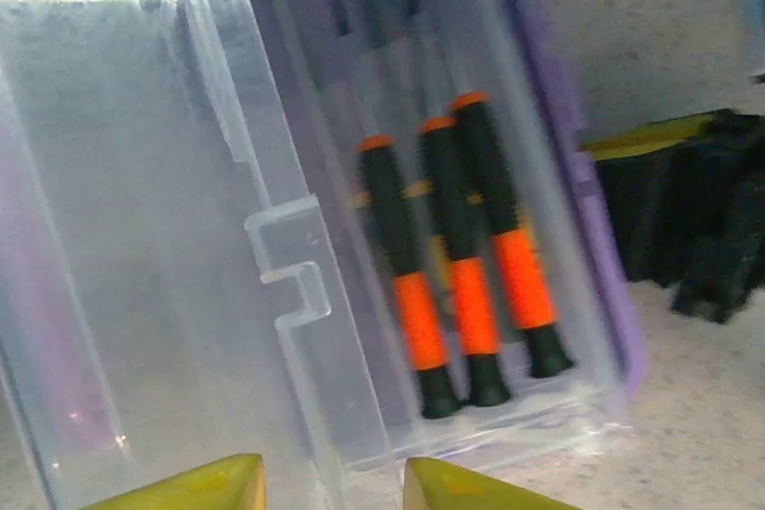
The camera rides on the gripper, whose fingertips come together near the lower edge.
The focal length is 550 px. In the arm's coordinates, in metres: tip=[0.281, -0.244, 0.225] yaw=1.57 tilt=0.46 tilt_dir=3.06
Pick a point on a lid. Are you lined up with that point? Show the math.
Lid: pixel (116, 231)
Spot straight below the gripper: (320, 342)
Offset right in the picture ≈ -0.112 m
Offset up in the picture ≈ 0.062 m
Picture right, in the arm's axes = (cos(yaw), sin(yaw)) = (cos(1.57), sin(1.57)) = (0.001, 1.000)
Picture up, in the arm's axes = (-sin(yaw), cos(yaw)) = (-1.000, 0.001)
Move = offset right × picture right + offset up × picture up = -0.112 × (0.001, 1.000) + 0.062 × (-1.000, 0.001) = (-0.062, -0.112) m
Target = tip + move = (0.281, -0.244) + (-0.062, -0.112) = (0.219, -0.356) m
Length of the move = √((-0.062)² + (-0.112)²) = 0.128 m
Lined up (within 0.02 m)? 0.128 ≥ 0.02, so no
